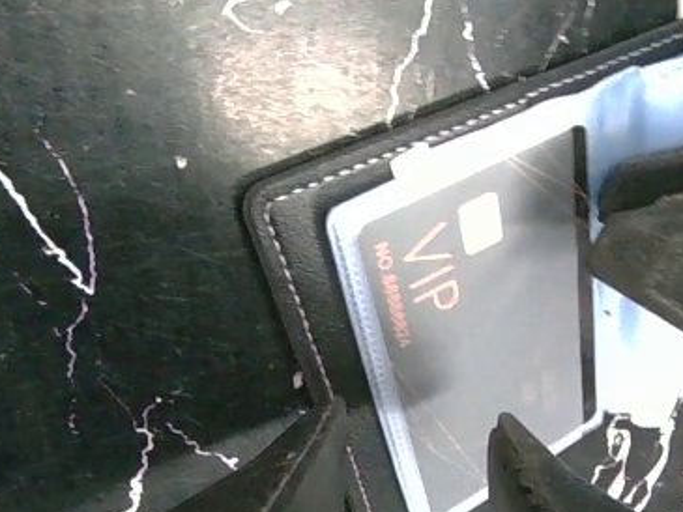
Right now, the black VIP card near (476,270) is 3.5cm from the gripper tips.
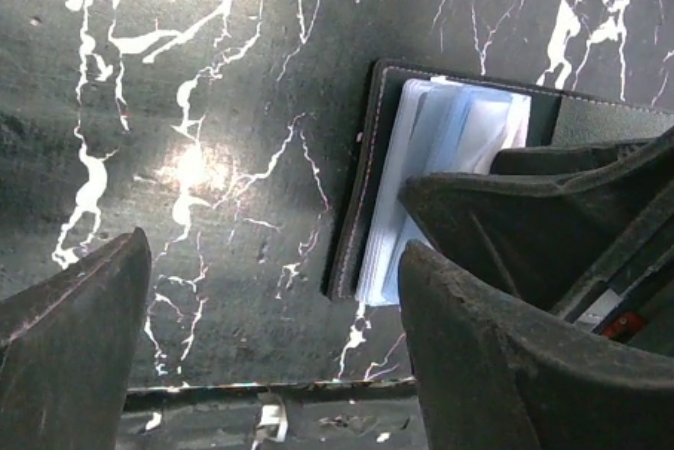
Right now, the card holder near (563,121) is 19.5cm from the gripper tips.
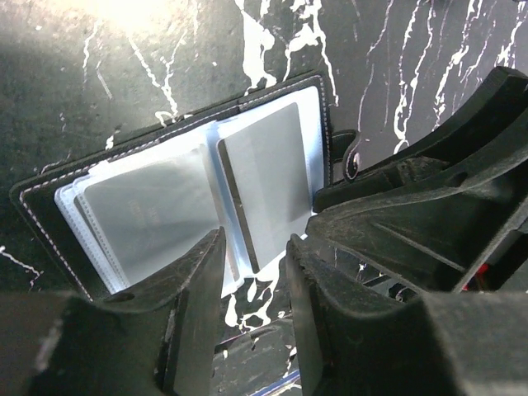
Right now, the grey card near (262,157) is 4.5cm from the gripper tips.
